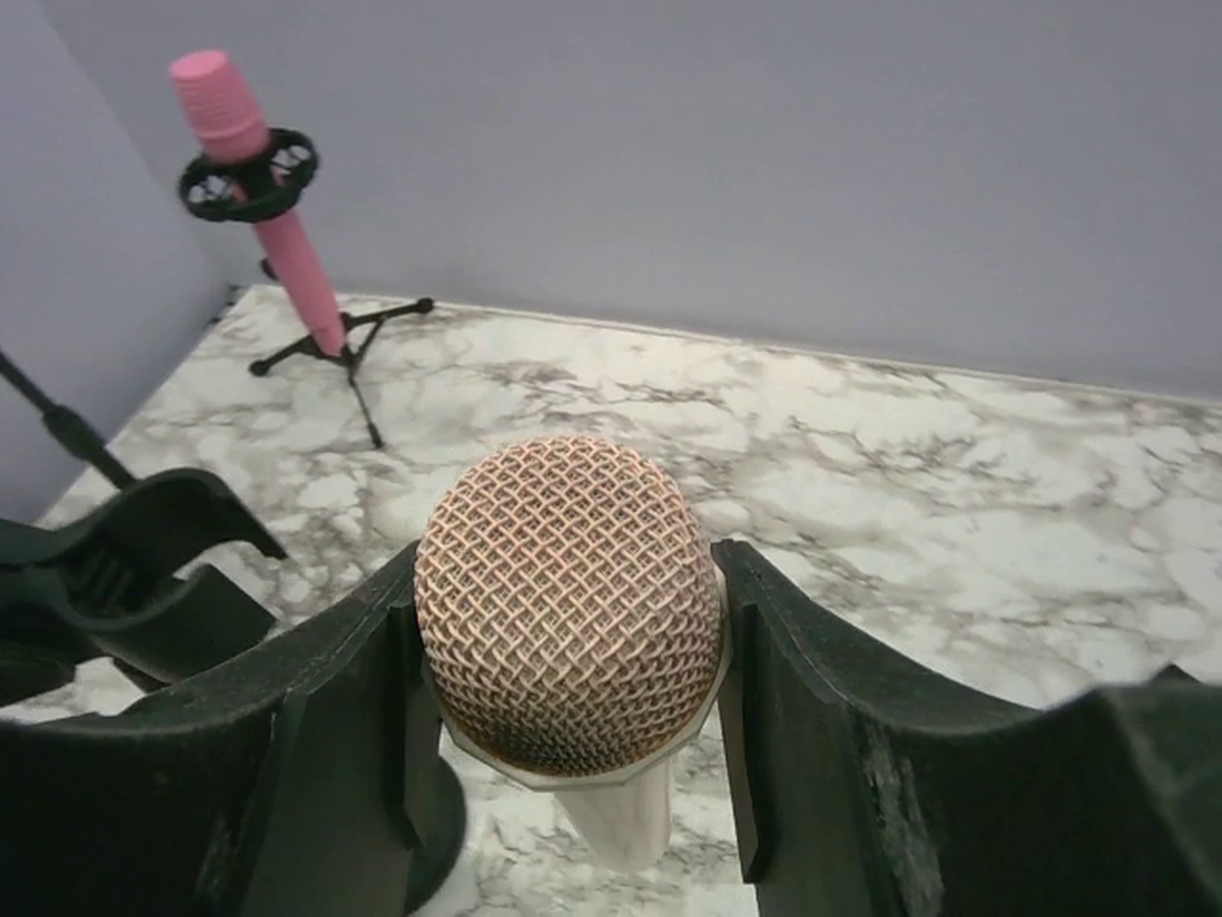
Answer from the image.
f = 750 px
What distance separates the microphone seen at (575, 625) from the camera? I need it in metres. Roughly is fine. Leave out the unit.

0.10

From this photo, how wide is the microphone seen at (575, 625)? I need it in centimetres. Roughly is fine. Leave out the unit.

5

